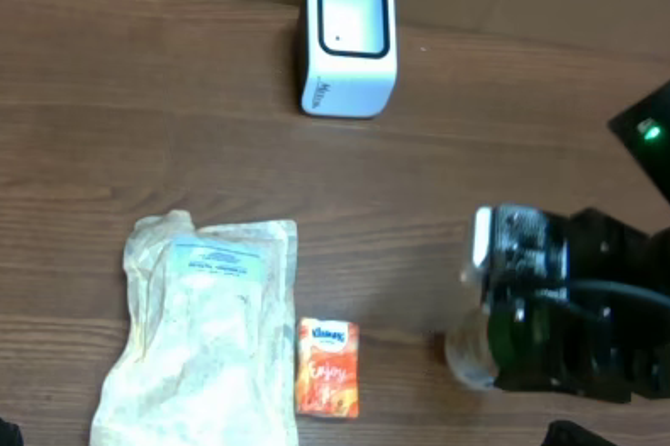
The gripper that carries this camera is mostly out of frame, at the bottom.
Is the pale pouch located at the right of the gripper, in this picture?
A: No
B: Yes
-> A: No
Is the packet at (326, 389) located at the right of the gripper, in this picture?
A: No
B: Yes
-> B: Yes
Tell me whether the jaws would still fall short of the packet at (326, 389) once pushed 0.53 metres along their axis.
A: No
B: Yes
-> A: No
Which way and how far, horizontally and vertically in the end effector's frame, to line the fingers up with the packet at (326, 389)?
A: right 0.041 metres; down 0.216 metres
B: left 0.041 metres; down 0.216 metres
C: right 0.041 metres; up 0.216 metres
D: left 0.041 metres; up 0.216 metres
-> A: right 0.041 metres; down 0.216 metres
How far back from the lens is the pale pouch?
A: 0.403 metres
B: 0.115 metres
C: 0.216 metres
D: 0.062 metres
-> A: 0.403 metres
